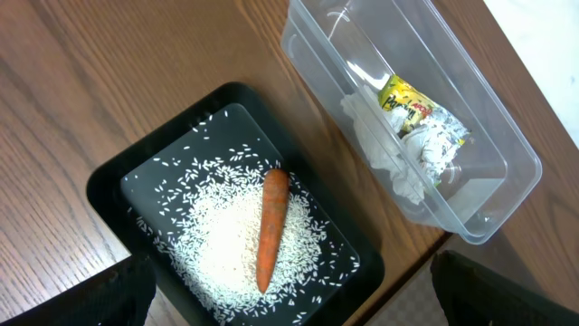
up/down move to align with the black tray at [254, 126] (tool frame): 3.9 cm down
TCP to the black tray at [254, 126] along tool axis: 25.4 cm
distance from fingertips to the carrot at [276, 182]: 21.9 cm
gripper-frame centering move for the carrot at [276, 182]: 1.6 cm left, 8.4 cm down
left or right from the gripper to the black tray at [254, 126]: left
